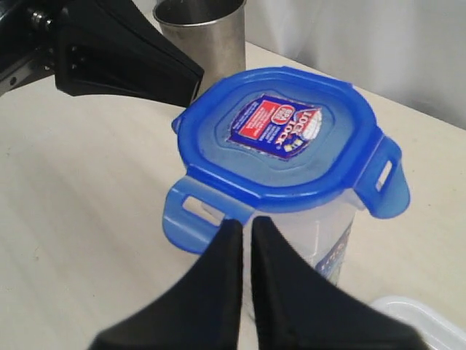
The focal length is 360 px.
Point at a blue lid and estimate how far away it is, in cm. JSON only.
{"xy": [277, 138], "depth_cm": 14.9}
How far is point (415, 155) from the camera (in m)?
0.38
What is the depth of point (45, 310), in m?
0.31
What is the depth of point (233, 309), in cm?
6.5
